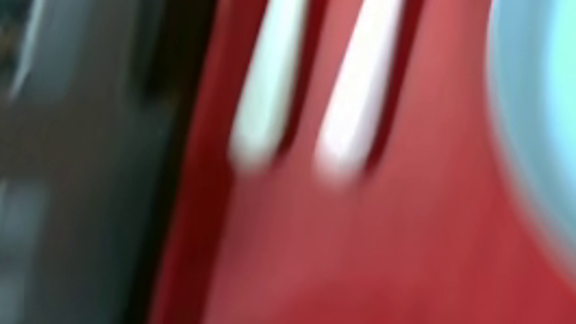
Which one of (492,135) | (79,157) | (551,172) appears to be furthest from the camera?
(79,157)

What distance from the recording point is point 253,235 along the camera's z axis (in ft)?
0.973

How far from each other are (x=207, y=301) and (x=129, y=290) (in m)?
0.037

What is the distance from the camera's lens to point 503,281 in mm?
241

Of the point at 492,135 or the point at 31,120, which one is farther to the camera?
the point at 31,120

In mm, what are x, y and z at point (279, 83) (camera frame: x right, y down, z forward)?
(-2, -31, 279)

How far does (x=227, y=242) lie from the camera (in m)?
0.304

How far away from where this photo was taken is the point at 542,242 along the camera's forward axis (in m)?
0.233

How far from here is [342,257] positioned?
0.904 ft

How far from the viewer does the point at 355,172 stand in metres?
0.271

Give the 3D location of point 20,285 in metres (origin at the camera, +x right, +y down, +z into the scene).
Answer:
(-0.095, 0.045, 0.288)

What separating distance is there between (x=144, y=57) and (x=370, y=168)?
99 millimetres

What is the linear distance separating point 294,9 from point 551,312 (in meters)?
0.146

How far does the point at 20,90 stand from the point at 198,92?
0.066 meters

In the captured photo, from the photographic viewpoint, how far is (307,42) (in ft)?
0.912

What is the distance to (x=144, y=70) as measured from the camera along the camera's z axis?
293 mm

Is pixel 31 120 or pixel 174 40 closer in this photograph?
pixel 31 120

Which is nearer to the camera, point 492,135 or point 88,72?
point 492,135

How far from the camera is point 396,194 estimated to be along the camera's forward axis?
10.32 inches

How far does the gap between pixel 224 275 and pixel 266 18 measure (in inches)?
4.19

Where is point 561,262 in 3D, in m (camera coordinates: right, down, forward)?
(0.093, 0.035, 0.230)

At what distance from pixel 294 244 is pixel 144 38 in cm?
9.9

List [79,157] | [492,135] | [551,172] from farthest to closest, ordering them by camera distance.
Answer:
[79,157] → [492,135] → [551,172]
